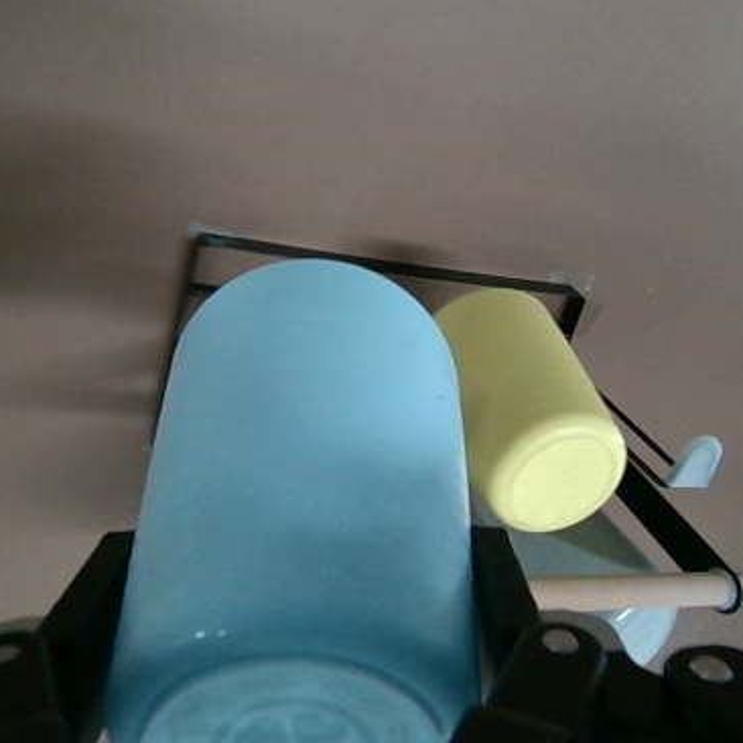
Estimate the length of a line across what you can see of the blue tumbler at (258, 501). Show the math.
Actual size ≈ 5.7 cm
Edges: (145, 501), (465, 501)
Size in the image = 465 - 145 = 320 px
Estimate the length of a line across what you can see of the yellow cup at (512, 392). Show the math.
Actual size ≈ 10.6 cm
Edges: (465, 297), (577, 521)
Size in the image = √((577 - 465)² + (521 - 297)²) = 250 px
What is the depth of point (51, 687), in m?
0.102
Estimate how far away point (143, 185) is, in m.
0.372
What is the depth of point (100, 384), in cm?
40.8
